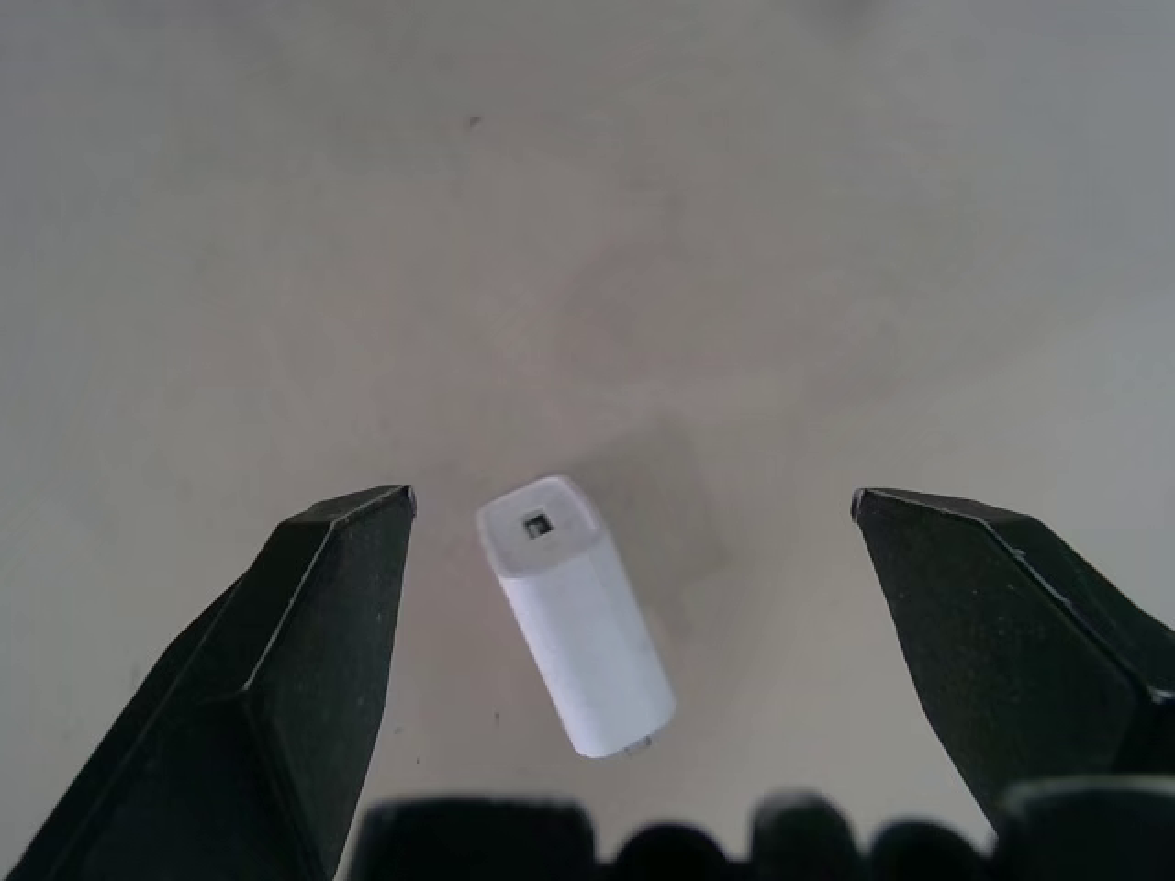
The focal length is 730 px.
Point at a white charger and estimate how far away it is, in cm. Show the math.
Pixel: (571, 617)
Opposite edges: (522, 486), (638, 744)
Size in pixels = sqrt((638 - 522)^2 + (744 - 486)^2) = 283 px
Real size: about 5.2 cm
Distance = focal length * real size / size in pixels = 730 * 5.2 / 283 = 13.4 cm
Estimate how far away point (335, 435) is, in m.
0.137
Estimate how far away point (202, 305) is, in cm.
12.7
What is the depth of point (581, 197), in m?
0.141
